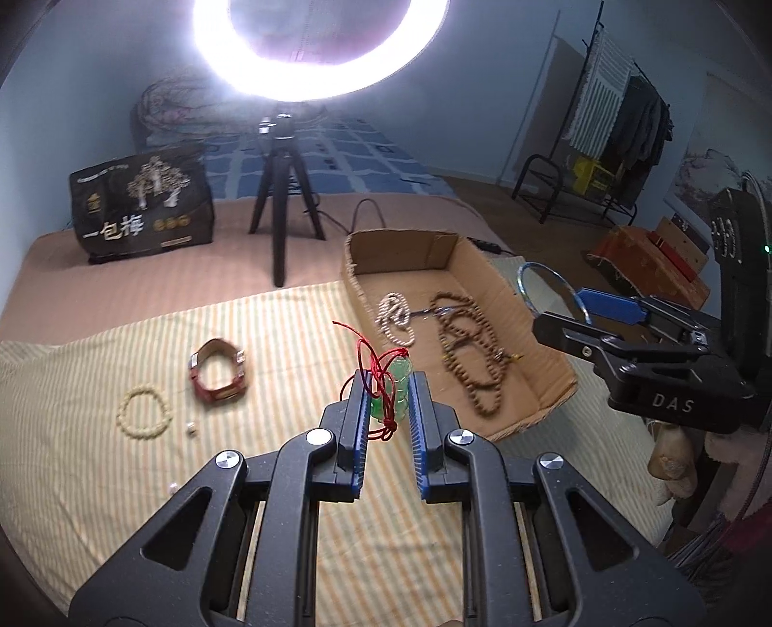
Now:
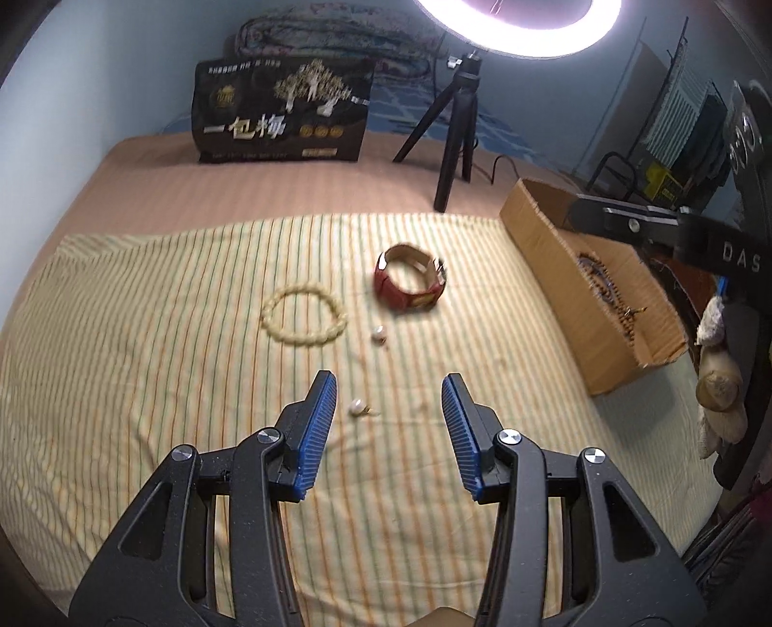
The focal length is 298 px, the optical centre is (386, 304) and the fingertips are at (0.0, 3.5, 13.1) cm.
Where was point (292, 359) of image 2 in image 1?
[136, 449]
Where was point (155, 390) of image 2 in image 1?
[64, 472]
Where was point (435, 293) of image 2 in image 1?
[237, 385]
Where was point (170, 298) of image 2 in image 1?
[65, 401]
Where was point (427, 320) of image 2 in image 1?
[233, 411]
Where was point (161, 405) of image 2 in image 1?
[68, 483]
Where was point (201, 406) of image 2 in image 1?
[88, 484]
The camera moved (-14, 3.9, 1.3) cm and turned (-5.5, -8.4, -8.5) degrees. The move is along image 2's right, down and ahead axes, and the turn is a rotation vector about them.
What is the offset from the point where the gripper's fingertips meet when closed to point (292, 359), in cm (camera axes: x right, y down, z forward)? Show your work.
Same point in image 1: (136, 449)
Lens distortion: too large to triangulate
Depth ≈ 19.0 cm
Right of the camera ≈ -6.3 cm
Down from the camera ≈ 3.7 cm
From the fingertips = (right, down, depth) − fingertips = (-6.3, 3.7, 19.0) − (0.0, 3.5, 13.1) = (-6.3, 0.2, 5.9) cm
Is that point where the fingertips would close? no
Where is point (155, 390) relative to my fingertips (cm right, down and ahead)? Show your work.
Same point in image 1: (64, 472)
Lens distortion: too large to triangulate
Depth ≈ 14.9 cm
Right of the camera ≈ -15.6 cm
Down from the camera ≈ 5.8 cm
From the fingertips = (right, down, depth) − fingertips = (-15.6, 5.8, 14.9) − (0.0, 3.5, 13.1) = (-15.6, 2.3, 1.8) cm
Is that point where the fingertips would close? no
